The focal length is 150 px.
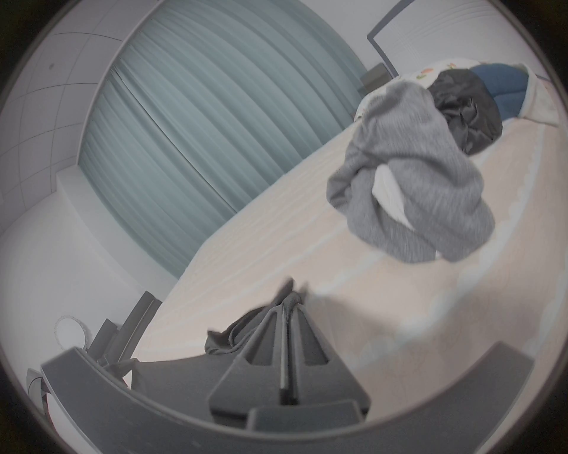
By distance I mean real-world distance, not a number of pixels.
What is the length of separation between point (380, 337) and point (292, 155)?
128.8cm

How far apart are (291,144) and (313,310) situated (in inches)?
49.20

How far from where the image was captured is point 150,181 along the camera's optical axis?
1294 millimetres

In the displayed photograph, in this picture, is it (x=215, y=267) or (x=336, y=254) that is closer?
(x=336, y=254)

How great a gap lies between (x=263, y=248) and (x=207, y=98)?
138.8cm

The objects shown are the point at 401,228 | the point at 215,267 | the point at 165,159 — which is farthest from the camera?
the point at 165,159

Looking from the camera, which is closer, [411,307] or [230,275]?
[411,307]

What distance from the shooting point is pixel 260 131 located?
3.586 feet

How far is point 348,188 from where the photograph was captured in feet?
0.717

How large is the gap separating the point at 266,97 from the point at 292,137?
1.265 feet

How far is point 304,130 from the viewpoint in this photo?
3.548 ft

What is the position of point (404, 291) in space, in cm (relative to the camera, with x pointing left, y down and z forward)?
(-9.4, 5.0, 9.5)

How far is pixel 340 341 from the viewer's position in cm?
10.0

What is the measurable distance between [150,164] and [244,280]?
1.763 m

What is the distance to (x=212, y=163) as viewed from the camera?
122.4 cm

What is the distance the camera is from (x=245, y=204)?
1419mm

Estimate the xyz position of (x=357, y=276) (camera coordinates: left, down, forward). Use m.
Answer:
(-0.071, 0.047, 0.136)

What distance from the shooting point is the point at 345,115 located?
1.023 metres

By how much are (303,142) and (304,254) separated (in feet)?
3.834

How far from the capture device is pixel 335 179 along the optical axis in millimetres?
227

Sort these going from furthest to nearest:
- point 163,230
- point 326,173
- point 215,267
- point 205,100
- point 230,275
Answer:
point 163,230, point 205,100, point 215,267, point 326,173, point 230,275

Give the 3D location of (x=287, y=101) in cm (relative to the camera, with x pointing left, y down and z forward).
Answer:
(-3.5, -96.4, 97.4)

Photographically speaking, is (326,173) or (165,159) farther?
(165,159)
